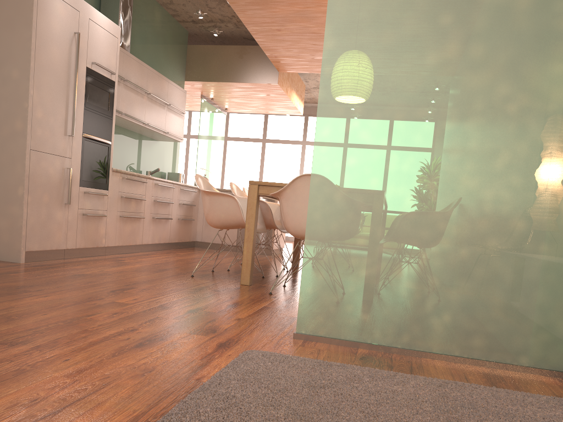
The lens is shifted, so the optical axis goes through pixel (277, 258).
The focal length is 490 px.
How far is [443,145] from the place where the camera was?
80.2 inches

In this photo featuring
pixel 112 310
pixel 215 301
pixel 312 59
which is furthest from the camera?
pixel 312 59

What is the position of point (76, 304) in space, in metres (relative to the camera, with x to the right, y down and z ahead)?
(-1.05, 0.24, 2.52)

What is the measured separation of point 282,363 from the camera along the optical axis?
176 centimetres

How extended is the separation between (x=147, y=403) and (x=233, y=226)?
8.98ft

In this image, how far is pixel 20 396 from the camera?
131 cm

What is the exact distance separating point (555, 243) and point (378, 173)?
0.76m

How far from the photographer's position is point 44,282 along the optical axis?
3080mm

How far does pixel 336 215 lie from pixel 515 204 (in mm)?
734

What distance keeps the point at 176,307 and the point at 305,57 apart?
5144 millimetres

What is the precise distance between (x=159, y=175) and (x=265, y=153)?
5171mm

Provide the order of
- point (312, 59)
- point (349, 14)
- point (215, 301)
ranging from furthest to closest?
point (312, 59) > point (215, 301) > point (349, 14)

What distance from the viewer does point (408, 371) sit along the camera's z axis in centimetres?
188

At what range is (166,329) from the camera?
7.16 ft

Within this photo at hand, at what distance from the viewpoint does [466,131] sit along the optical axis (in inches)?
79.2

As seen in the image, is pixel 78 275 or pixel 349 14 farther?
pixel 78 275

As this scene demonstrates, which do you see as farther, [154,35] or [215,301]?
[154,35]

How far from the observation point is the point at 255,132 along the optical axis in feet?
40.0

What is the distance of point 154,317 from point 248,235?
1.50 meters

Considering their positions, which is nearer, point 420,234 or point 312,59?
point 420,234

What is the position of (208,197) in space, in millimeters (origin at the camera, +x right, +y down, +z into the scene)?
(-561, -491, 3930)

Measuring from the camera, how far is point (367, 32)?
2.08 meters

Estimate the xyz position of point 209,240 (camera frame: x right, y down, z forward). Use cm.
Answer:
(-102, -25, 719)
